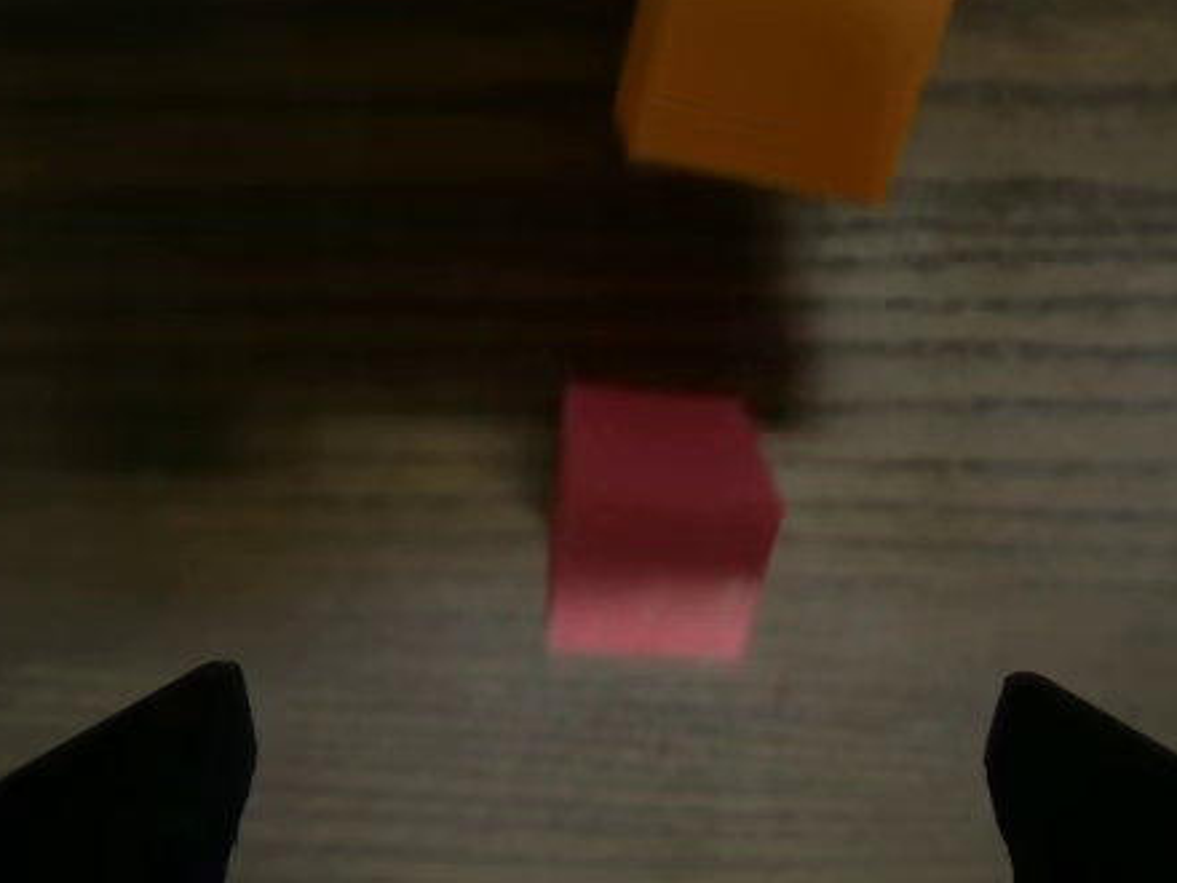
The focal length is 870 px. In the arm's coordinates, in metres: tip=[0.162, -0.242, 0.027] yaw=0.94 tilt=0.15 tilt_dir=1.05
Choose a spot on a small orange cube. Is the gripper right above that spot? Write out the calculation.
Small orange cube: pixel (790, 41)
Spot straight below the gripper: (603, 655)
Gap right in the picture: about 0.019 m
Gap up in the picture: about 0.069 m
Picture right, in the arm's axes = (cos(yaw), sin(yaw)) = (cos(0.94), sin(0.94)) = (0.590, 0.808)
Picture up, in the arm's axes = (-sin(yaw), cos(yaw)) = (-0.808, 0.590)
Move = gap right * picture right + gap up * picture up = 0.019 * (0.590, 0.808) + 0.069 * (-0.808, 0.590) = (-0.045, 0.056) m
Goal = tip + move = (0.162, -0.242) + (-0.045, 0.056) = (0.117, -0.186) m
Distance to move = sqrt((-0.045)^2 + 0.056^2) = 0.072 m
Lined up (within 0.02 m)? 0.072 >= 0.02, so no
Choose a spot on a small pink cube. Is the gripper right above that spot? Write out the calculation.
Small pink cube: pixel (664, 523)
Spot straight below the gripper: (603, 655)
Gap right in the picture: about 0.007 m
Gap up in the picture: about 0.019 m
Picture right, in the arm's axes = (cos(yaw), sin(yaw)) = (cos(0.94), sin(0.94)) = (0.590, 0.808)
Picture up, in the arm's axes = (-sin(yaw), cos(yaw)) = (-0.808, 0.590)
Move = gap right * picture right + gap up * picture up = 0.007 * (0.590, 0.808) + 0.019 * (-0.808, 0.590) = (-0.011, 0.017) m
Goal = tip + move = (0.162, -0.242) + (-0.011, 0.017) = (0.151, -0.225) m
Distance to move = sqrt((-0.011)^2 + 0.017^2) = 0.02025 m
Lined up (within 0.02 m)? 0.02025 >= 0.02, so no
